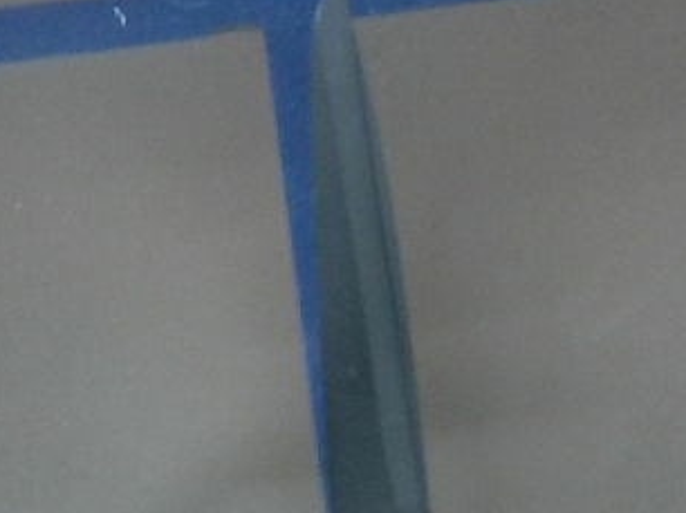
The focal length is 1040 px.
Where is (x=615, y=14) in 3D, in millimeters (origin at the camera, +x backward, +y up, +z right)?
(-210, 47, 53)

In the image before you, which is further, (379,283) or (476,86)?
(476,86)

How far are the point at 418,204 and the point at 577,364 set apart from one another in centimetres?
4.7

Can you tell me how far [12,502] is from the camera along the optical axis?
207 mm

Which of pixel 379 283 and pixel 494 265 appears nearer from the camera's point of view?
pixel 379 283

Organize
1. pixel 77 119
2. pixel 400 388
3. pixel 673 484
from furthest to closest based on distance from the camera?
pixel 673 484, pixel 77 119, pixel 400 388

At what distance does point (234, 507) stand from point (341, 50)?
9.8 cm

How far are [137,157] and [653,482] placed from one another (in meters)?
0.127

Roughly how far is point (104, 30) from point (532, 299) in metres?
0.099

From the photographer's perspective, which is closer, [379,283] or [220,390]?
[379,283]

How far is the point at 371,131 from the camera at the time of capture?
0.155 metres

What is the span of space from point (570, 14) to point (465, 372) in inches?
2.90

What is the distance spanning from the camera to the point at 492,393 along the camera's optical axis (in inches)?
8.49

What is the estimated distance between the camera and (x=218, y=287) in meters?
0.207

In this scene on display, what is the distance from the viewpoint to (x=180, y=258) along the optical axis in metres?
0.206

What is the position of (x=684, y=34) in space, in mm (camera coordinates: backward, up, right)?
(-212, 43, 67)

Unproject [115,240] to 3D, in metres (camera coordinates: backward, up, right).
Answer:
(-0.204, 0.003, -0.045)

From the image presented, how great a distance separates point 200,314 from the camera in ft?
0.681

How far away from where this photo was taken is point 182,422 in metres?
0.209

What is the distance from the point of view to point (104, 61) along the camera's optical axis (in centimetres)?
20.1

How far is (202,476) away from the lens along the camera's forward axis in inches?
8.29

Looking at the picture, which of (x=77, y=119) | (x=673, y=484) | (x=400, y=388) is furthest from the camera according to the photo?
(x=673, y=484)

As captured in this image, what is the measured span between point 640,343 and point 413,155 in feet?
0.203
